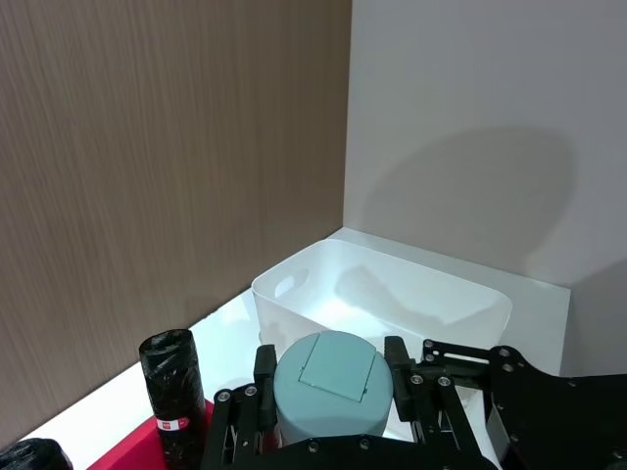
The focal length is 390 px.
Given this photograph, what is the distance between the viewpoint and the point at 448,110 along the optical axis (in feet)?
2.35

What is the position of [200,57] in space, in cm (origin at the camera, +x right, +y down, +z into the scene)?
(-15.1, -22.7, 50.5)

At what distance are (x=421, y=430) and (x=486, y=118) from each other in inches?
26.04

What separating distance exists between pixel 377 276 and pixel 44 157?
0.46 metres

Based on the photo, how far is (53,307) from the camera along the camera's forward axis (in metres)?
0.43

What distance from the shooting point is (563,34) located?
0.58 m

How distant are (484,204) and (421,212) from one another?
5.06 inches

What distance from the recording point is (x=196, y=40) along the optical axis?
49.3 centimetres

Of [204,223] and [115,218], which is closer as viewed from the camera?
[115,218]

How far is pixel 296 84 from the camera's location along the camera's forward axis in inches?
26.63

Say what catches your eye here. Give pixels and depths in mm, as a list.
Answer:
- white box [294,295]: 600 mm

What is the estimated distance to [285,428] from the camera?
16.0cm

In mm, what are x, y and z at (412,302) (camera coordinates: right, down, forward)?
(147, 110, 583)

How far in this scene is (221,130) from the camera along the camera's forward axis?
0.56 meters

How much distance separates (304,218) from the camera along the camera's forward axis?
0.81 m

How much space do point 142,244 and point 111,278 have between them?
5.7 centimetres

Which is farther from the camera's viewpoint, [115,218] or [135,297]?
[135,297]

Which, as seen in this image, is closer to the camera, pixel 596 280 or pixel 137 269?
pixel 137 269
